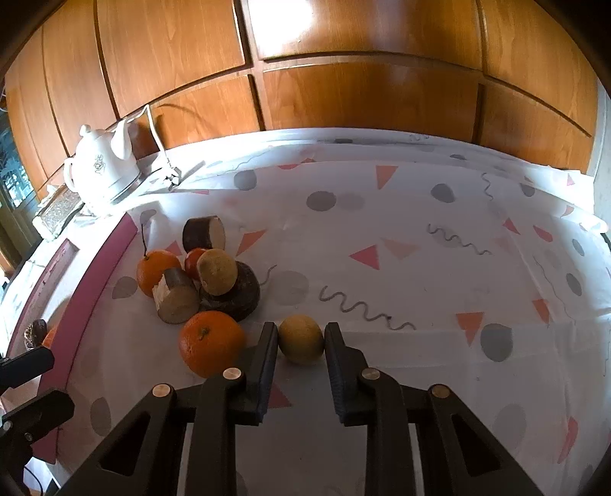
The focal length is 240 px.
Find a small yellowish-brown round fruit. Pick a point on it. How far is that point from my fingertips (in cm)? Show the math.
Where the fingertips would meet: at (302, 331), depth ≈ 12.9 cm
Small yellowish-brown round fruit: at (300, 336), depth ≈ 11.2 cm
Forward = object depth - fingertip depth = 11.2 - 12.9 = -1.7 cm
Right of the fingertips ≈ -0.1 cm
Down from the fingertips ≈ -0.2 cm
Distance = sqrt(forward^2 + right^2 + down^2) = sqrt((-1.7)^2 + (-0.1)^2 + (-0.2)^2) = 1.7 cm
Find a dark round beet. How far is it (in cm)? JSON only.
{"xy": [240, 300], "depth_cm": 14.2}
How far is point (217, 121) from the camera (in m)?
0.368
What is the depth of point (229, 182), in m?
0.271
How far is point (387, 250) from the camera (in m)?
0.183
